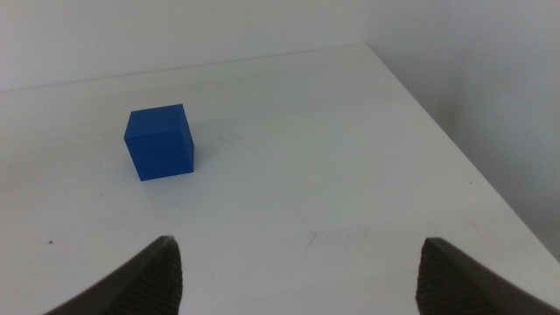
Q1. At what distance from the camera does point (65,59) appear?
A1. 59.5 cm

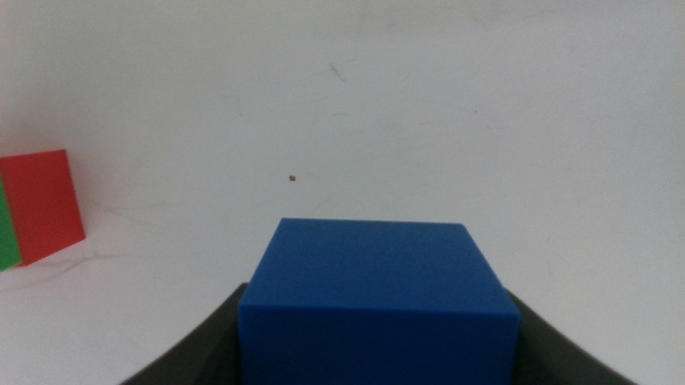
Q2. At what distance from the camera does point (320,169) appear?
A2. 26.1 cm

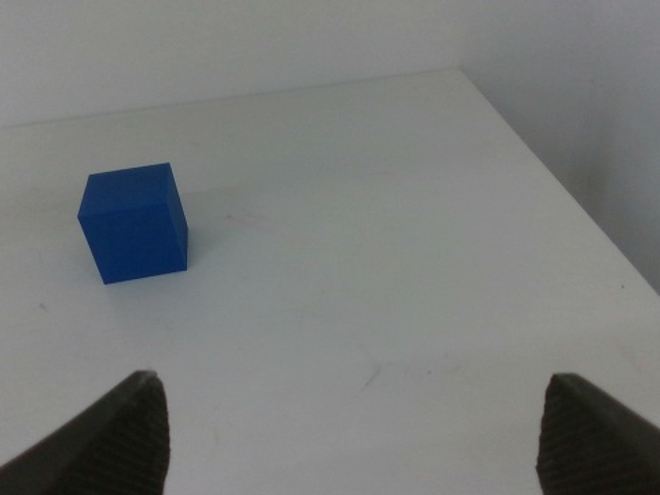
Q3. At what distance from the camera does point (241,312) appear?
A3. 35.3 cm

